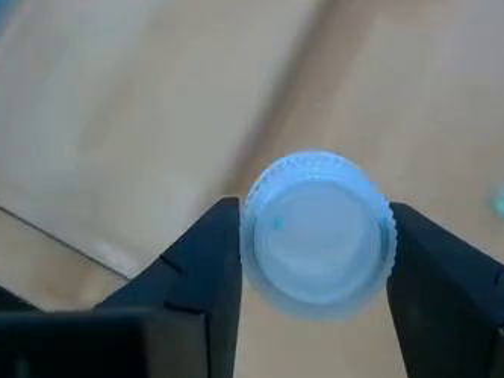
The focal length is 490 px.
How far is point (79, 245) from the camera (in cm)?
30.4
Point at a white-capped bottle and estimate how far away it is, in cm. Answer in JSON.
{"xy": [317, 235], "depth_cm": 9.7}
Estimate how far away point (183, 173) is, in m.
0.31
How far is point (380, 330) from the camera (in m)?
0.33
